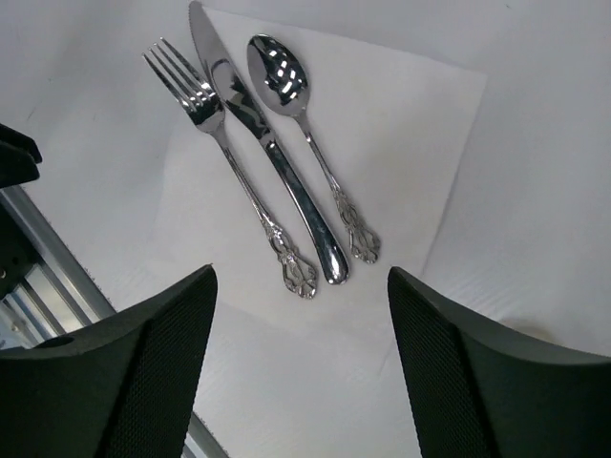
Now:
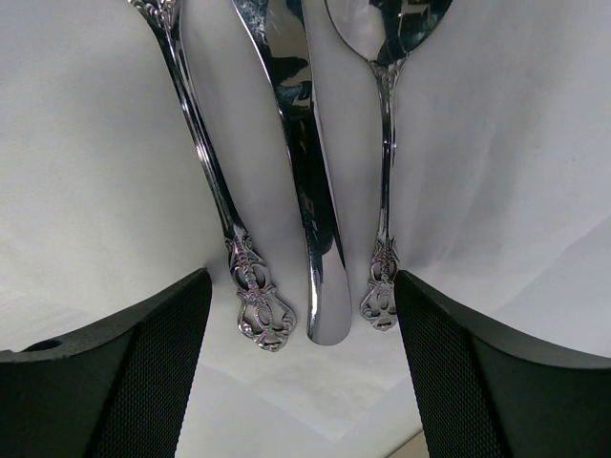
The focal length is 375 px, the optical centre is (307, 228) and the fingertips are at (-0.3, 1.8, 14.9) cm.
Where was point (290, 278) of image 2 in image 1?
[302, 240]
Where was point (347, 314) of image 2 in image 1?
[342, 255]
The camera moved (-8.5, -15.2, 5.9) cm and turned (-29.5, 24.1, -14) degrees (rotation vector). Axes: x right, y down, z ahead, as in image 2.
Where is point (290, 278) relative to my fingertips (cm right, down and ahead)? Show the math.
Same point in image 1: (302, 240)
Lens distortion: small
Without the rotation = (302, 240) rotated by (29.5, -24.1, 14) degrees = (143, -6)
Disparity in y = -6 - 278 = -284 px
Pixels from centre = -6 - 228 = -234 px
Depth = (focal length * move down - pixels from centre * move ahead) / disparity = (375 * (-15.2) - (-234) * 5.9) / (-284) = (-5700 - (-1380.6)) / (-284) = -4319.4 / (-284) = 15.2 cm
Right of the camera = (x - centre x) * depth / focal length = (290 - 307) * 15.2 / 375 = -0.7 cm
Down from the camera = (y - centre y) * depth / focal length = (278 - 228) * 15.2 / 375 = 2.0 cm
From the fingertips = (right, down, depth) - fingertips = (-0.7, 2.0, 15.2) - (-0.3, 1.8, 14.9) = (-0.4, 0.2, 0.3) cm
Between the fingers? yes
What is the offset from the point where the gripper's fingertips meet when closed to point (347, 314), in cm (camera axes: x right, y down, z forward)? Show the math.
Same point in image 1: (342, 255)
Lens distortion: small
Without the rotation = (342, 255) rotated by (29.5, -24.1, 14) degrees = (191, 32)
Disparity in y = 32 - 314 = -282 px
Pixels from centre = 32 - 228 = -196 px
Depth = (focal length * move down - pixels from centre * move ahead) / disparity = (375 * (-15.2) - (-196) * 5.9) / (-282) = (-5700 - (-1156.4)) / (-282) = -4543.6 / (-282) = 16.1 cm
Right of the camera = (x - centre x) * depth / focal length = (347 - 307) * 16.1 / 375 = 1.7 cm
Down from the camera = (y - centre y) * depth / focal length = (314 - 228) * 16.1 / 375 = 3.7 cm
From the fingertips = (right, down, depth) - fingertips = (1.7, 3.7, 16.1) - (-0.3, 1.8, 14.9) = (2.0, 1.9, 1.2) cm
Between the fingers? no
